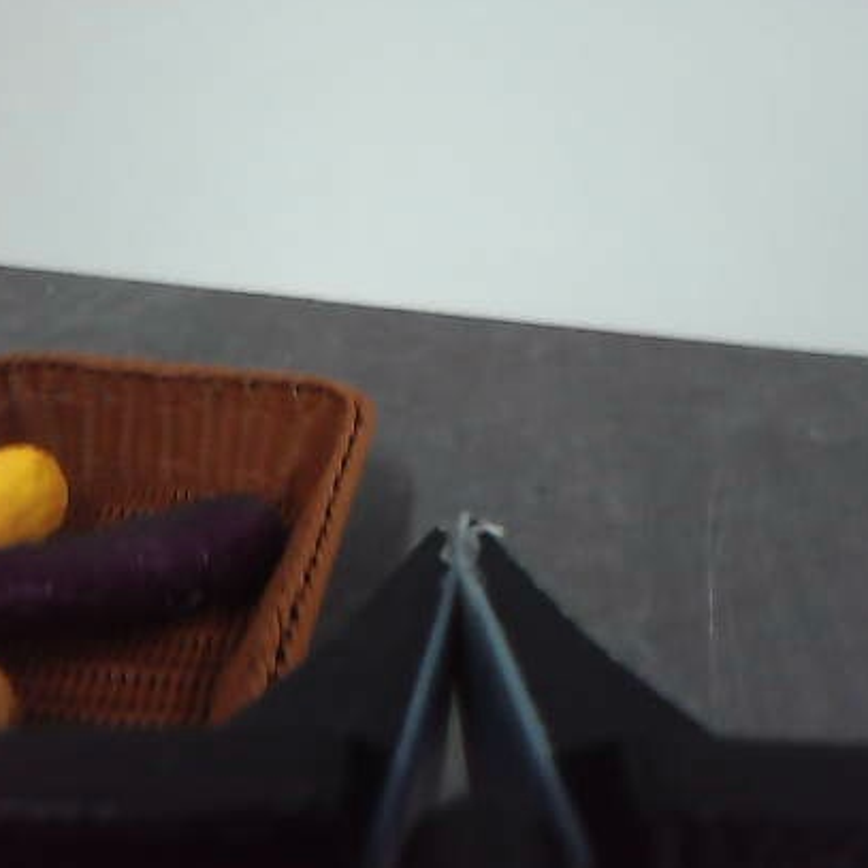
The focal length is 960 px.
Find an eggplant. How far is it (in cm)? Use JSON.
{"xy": [203, 553], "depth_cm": 37.1}
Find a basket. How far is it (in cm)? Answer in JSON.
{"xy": [146, 436], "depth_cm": 47.8}
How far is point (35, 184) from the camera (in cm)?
76.8
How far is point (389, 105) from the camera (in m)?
0.73
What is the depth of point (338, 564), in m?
0.45
